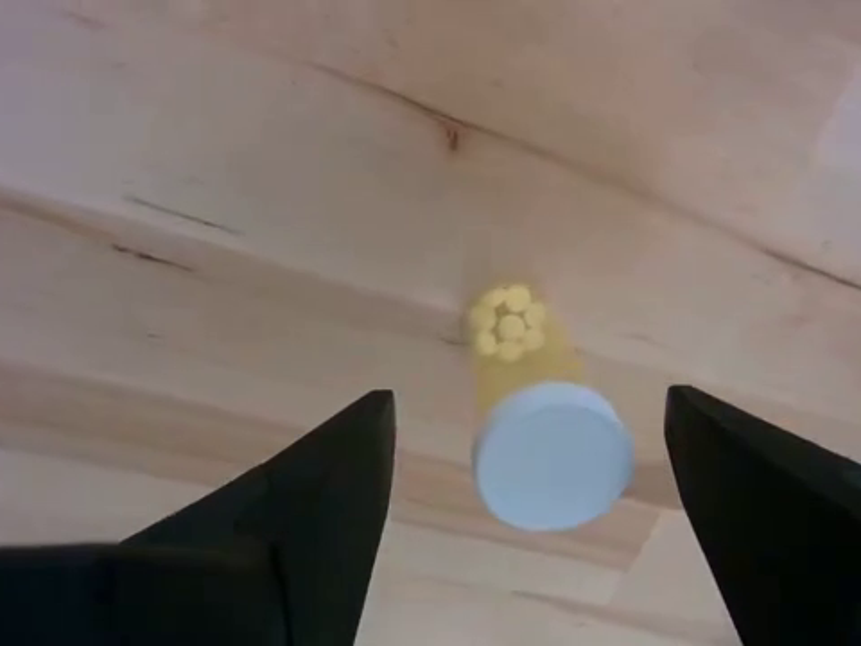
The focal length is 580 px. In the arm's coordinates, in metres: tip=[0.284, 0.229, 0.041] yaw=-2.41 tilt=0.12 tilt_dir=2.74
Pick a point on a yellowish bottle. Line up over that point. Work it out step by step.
Yellowish bottle: pixel (546, 463)
Where the gripper would land: (544, 416)
Gap right in the picture: about -0.002 m
Gap up in the picture: about 0.002 m
Picture right, in the arm's axes = (cos(yaw), sin(yaw)) = (cos(-2.41), sin(-2.41)) = (-0.744, -0.668)
Picture up, in the arm's axes = (-sin(yaw), cos(yaw)) = (0.668, -0.744)
Move = gap right * picture right + gap up * picture up = -0.002 * (-0.744, -0.668) + 0.002 * (0.668, -0.744) = (0.003, 0.000) m
New position = tip + move = (0.284, 0.229) + (0.003, 0.000) = (0.287, 0.229) m
Length of the move = sqrt(0.003^2 + 0.000^2) = 0.003 m
Already lined up (within 0.02 m)? 0.003 < 0.02, so yes
